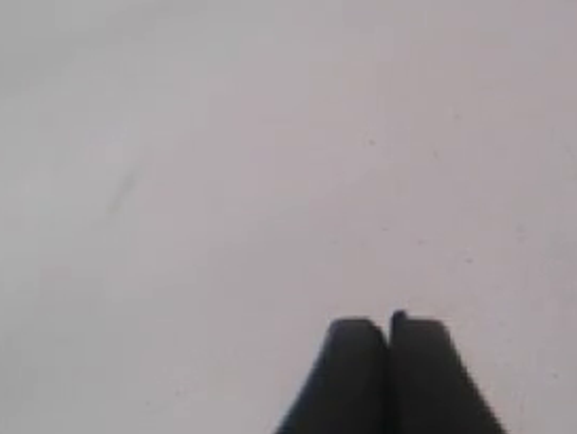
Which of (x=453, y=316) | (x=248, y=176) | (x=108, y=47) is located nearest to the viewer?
(x=453, y=316)

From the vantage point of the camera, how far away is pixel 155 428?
0.345 m

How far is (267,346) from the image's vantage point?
36.0cm

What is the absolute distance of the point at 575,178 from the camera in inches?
15.21

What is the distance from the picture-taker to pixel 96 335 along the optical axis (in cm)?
38.9

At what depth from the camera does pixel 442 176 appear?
0.409 meters

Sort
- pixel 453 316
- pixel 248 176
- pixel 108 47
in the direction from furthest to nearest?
pixel 108 47, pixel 248 176, pixel 453 316

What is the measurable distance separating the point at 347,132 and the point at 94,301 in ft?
0.423

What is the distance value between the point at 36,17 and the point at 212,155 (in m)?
0.240

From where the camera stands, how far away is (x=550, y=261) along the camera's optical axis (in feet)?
1.168

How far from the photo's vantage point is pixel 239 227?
1.370ft

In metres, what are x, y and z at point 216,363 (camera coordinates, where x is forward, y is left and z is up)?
(0.361, 0.024, -0.049)

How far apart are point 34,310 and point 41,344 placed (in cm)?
2.1

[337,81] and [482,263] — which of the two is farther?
[337,81]

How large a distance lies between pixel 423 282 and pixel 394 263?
16mm

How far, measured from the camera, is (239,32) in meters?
0.561

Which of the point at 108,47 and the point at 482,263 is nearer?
the point at 482,263

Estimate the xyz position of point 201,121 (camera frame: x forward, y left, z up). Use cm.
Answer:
(49.3, 4.1, 4.5)

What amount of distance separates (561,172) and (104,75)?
0.271 metres

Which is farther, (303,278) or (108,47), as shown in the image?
(108,47)

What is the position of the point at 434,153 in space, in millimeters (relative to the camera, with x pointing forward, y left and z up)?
(423, -60, 26)

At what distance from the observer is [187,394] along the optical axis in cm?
35.3

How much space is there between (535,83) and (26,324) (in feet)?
0.756
